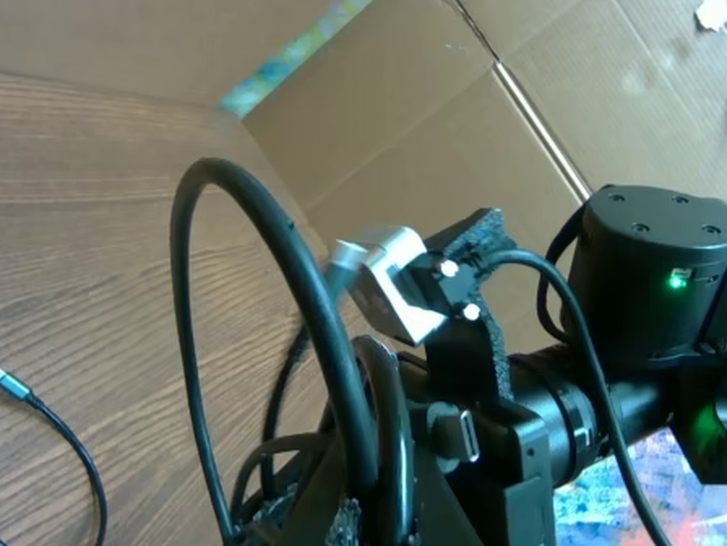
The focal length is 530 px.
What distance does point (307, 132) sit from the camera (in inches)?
38.74

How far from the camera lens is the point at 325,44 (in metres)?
0.942

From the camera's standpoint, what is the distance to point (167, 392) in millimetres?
515

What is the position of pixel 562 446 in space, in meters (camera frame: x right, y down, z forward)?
(0.080, 0.070, 0.207)

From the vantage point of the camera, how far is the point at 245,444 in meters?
0.558

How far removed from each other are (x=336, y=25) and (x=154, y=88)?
1.095ft

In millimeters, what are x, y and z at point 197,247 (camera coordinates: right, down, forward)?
(-210, -32, 680)

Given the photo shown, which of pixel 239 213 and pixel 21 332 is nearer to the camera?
pixel 21 332

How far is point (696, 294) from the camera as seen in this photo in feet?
0.653

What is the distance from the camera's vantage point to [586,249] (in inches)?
8.56

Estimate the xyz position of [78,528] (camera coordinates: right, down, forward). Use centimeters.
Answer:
(-20.4, 18.3, 38.3)

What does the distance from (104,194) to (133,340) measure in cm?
18.4

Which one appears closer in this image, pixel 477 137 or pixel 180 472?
pixel 180 472

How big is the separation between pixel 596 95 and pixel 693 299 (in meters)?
0.722

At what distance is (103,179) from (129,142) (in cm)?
9.9

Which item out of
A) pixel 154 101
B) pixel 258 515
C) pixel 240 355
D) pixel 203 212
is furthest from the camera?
pixel 154 101

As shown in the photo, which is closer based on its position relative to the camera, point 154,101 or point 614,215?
point 614,215

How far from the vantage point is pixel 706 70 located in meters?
0.761

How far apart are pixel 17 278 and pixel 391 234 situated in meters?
0.400

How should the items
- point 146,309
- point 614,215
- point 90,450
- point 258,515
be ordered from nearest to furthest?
1. point 258,515
2. point 614,215
3. point 90,450
4. point 146,309

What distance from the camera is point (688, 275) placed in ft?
0.635

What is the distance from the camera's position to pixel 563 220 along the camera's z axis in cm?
86.5

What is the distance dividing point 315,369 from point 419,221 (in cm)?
34.8
